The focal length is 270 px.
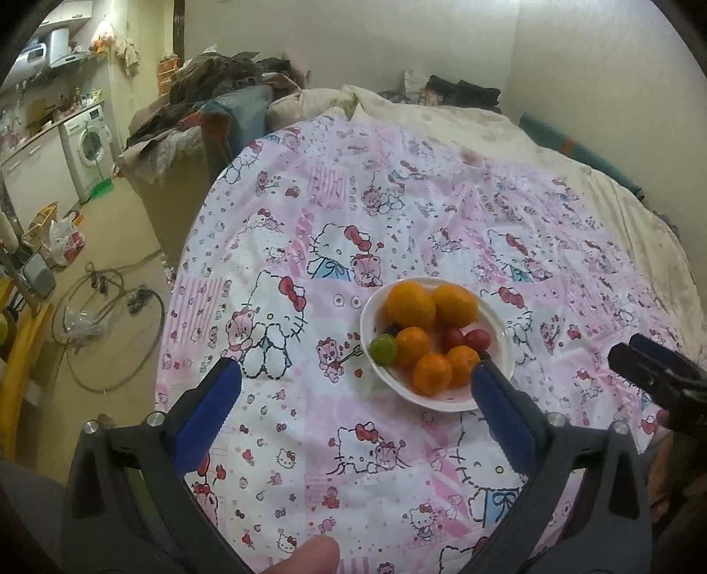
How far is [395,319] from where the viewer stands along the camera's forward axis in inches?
12.28

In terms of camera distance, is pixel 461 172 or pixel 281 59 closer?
pixel 461 172

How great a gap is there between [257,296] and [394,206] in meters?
0.314

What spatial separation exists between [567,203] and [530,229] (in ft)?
1.217

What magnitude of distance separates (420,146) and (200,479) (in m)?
0.911

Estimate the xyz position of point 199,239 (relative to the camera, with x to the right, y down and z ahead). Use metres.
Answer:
(-0.237, -0.066, 0.362)

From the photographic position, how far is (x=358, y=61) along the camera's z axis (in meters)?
1.141

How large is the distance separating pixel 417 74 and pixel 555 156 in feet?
3.102

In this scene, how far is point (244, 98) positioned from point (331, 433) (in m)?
0.603

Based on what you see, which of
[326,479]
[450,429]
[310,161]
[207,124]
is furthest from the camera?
[310,161]

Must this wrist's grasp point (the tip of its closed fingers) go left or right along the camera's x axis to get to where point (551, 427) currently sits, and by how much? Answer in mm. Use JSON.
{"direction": "right", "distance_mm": 57}

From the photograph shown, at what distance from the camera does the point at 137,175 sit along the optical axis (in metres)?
0.546

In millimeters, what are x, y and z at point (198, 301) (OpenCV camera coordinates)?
(-216, 25, 330)

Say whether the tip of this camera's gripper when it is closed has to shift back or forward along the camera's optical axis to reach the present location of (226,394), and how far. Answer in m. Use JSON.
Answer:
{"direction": "back", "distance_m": 0.041}

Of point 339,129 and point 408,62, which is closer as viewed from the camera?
point 339,129

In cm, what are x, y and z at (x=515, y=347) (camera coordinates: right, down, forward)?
(21.5, 8.6, 31.3)

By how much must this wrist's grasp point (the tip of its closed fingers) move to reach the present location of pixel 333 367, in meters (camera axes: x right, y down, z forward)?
(-0.023, 0.057, 0.154)

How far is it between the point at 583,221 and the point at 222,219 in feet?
3.129

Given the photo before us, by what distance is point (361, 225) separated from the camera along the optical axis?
0.459 metres

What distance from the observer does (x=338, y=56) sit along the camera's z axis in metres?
1.092

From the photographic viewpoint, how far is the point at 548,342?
0.334 m

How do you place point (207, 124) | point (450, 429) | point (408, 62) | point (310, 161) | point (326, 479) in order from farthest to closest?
point (408, 62) > point (310, 161) > point (207, 124) > point (450, 429) > point (326, 479)

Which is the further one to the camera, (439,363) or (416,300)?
(416,300)

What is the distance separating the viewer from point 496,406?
0.080 meters

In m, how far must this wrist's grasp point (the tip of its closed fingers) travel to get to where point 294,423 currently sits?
0.142

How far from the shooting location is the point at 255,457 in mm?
191

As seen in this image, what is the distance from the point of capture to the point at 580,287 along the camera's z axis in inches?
15.39
